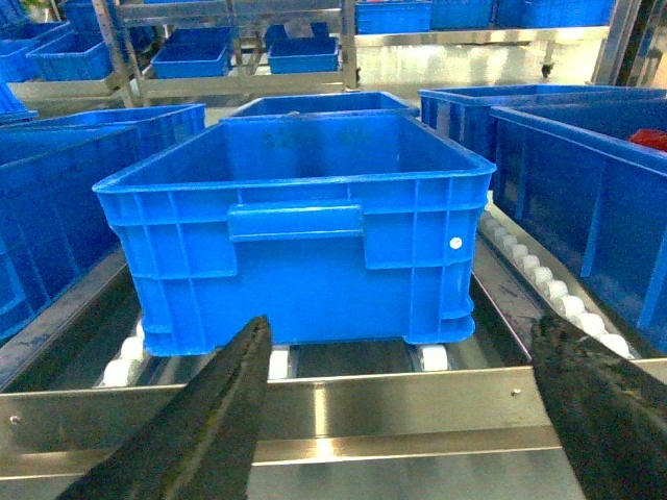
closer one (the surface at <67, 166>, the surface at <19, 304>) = the surface at <19, 304>
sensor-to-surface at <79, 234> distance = 54.7 centimetres
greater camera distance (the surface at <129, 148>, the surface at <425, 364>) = the surface at <129, 148>
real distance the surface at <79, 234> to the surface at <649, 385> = 62.1 centimetres
